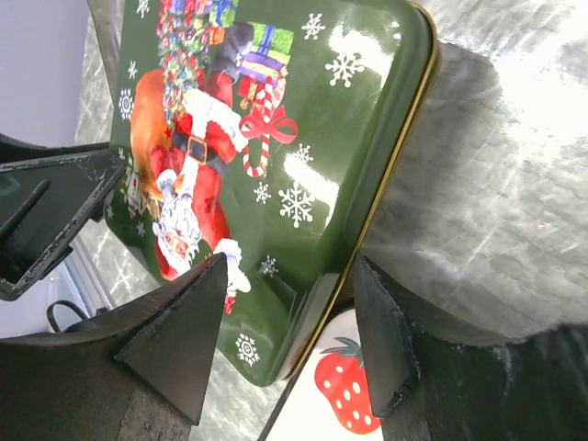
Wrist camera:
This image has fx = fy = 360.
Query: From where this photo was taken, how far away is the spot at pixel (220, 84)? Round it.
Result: 15 cm
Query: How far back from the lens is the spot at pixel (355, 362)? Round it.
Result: 20 cm
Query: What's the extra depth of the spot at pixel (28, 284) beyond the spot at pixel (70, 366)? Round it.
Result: 13 cm
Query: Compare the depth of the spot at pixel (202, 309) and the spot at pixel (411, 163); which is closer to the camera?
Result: the spot at pixel (202, 309)
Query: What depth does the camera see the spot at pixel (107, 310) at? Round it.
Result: 45 cm
